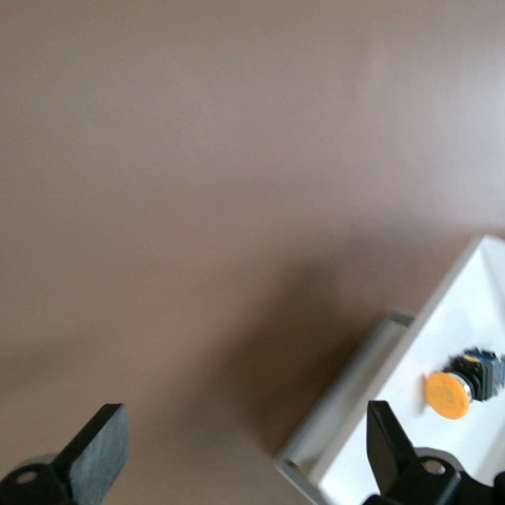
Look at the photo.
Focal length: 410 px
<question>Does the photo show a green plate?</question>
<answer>nope</answer>
<question>What distance along the pointing axis separates the jaws from the drawer at (503, 305)? It may not be in the frame, in which case answer null.</question>
<answer>Approximately 319mm.</answer>
